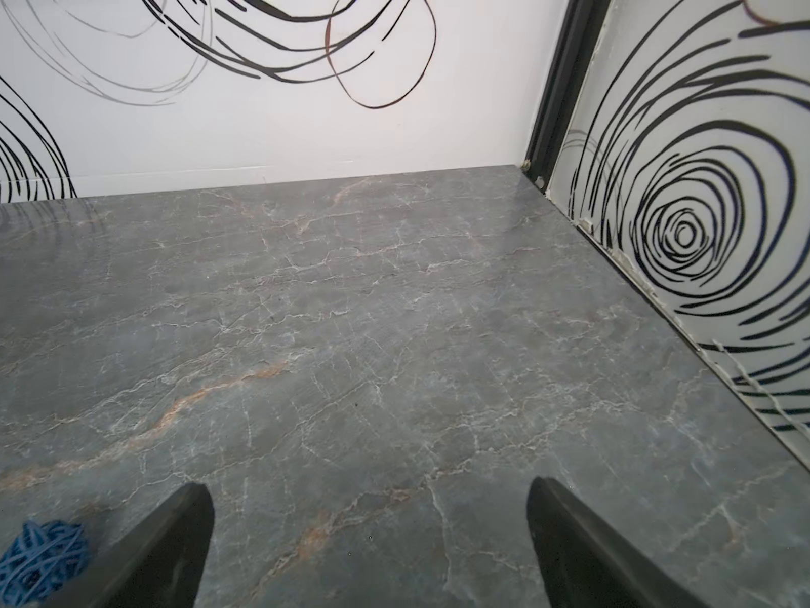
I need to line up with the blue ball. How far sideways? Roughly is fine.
Looks like 5 inches left.

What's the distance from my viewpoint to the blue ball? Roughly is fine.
About 6 inches.

